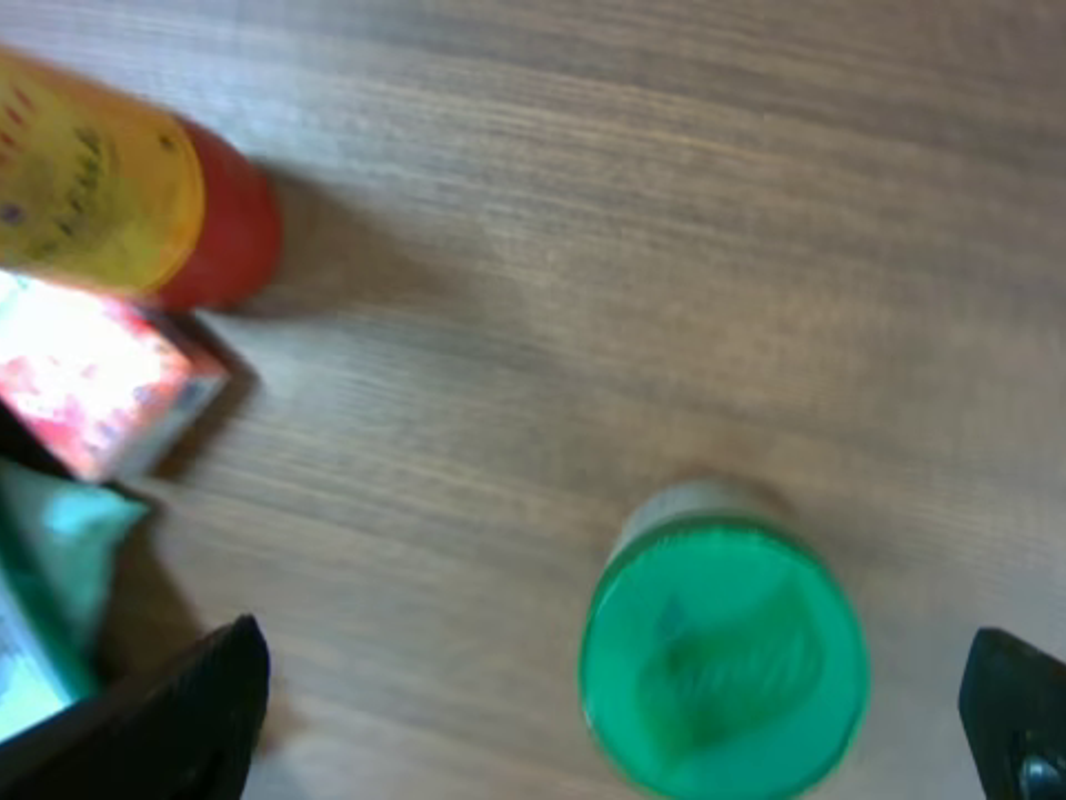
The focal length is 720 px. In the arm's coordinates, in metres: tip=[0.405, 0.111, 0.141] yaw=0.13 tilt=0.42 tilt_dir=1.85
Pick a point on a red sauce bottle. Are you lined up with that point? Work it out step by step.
Red sauce bottle: pixel (76, 190)
Where the gripper would land: (635, 549)
Offset right in the picture: about -0.134 m
Offset up in the picture: about 0.083 m
Picture right, in the arm's axes = (cos(yaw), sin(yaw)) = (cos(0.13), sin(0.13)) = (0.992, 0.130)
Picture up, in the arm's axes = (-sin(yaw), cos(yaw)) = (-0.130, 0.992)
Move = offset right * picture right + offset up * picture up = -0.134 * (0.992, 0.130) + 0.083 * (-0.130, 0.992) = (-0.144, 0.065) m
Target = tip + move = (0.405, 0.111) + (-0.144, 0.065) = (0.261, 0.176) m
Length of the move = sqrt((-0.144)^2 + 0.065^2) = 0.158 m
Lined up (within 0.02 m)? 0.158 >= 0.02, so no
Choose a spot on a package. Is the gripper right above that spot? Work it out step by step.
Package: pixel (92, 367)
Where the gripper would land: (635, 549)
Offset right in the picture: about -0.183 m
Offset up in the picture: about 0.042 m
Picture right, in the arm's axes = (cos(yaw), sin(yaw)) = (cos(0.13), sin(0.13)) = (0.992, 0.130)
Picture up, in the arm's axes = (-sin(yaw), cos(yaw)) = (-0.130, 0.992)
Move = offset right * picture right + offset up * picture up = -0.183 * (0.992, 0.130) + 0.042 * (-0.130, 0.992) = (-0.187, 0.018) m
Target = tip + move = (0.405, 0.111) + (-0.187, 0.018) = (0.218, 0.129) m
Length of the move = sqrt((-0.187)^2 + 0.018^2) = 0.188 m
Lined up (within 0.02 m)? 0.188 >= 0.02, so no
